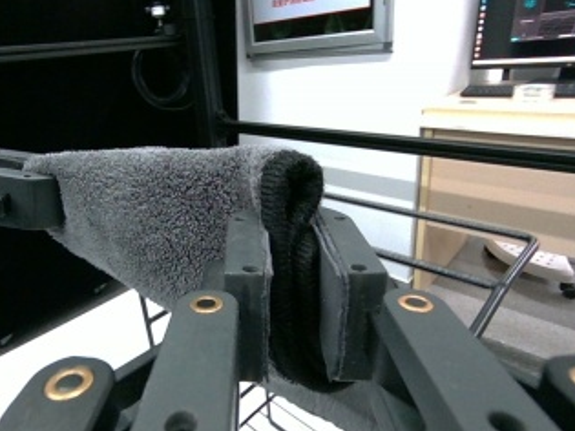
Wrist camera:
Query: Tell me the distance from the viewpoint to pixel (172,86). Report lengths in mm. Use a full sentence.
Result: Relative to the camera, pixel (172,86) sits at a depth of 1516 millimeters.
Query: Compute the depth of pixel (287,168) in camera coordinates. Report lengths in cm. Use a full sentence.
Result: Looking through the camera, pixel (287,168) is about 9.5 centimeters away.
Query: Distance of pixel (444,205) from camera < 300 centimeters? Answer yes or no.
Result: Yes
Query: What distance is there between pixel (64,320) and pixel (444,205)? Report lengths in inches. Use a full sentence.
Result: Taking depth into account, pixel (64,320) and pixel (444,205) are 58.3 inches apart.
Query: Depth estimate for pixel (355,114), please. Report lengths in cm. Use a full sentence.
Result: The depth of pixel (355,114) is 146.6 centimeters.
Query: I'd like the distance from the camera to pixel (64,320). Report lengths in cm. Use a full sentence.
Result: From where the picture was taken, pixel (64,320) is about 147.6 centimeters away.
